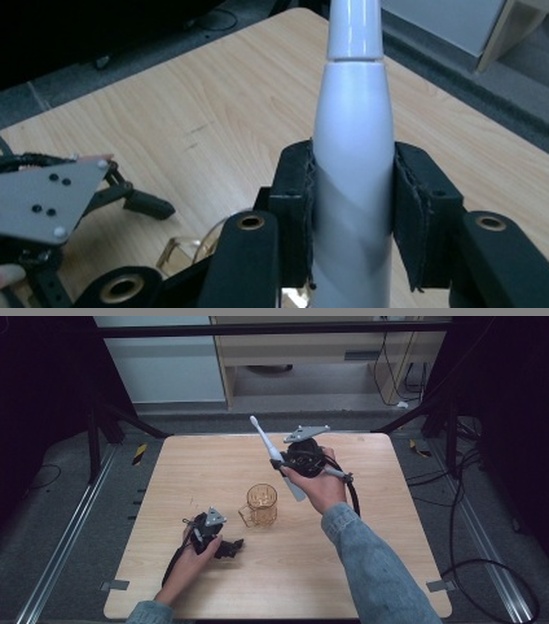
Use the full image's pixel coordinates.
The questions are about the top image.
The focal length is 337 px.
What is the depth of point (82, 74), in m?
1.39
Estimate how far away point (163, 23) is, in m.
1.40
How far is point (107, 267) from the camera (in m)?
0.29
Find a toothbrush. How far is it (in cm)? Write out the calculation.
Location: (352, 154)
Edges: (314, 147), (394, 147)
Span in the image = 394 - 314 = 80 px
Actual span ≈ 2.2 cm
Distance = focal length · actual span / span in the image = 337 · 2.2 / 80 = 9.3 cm
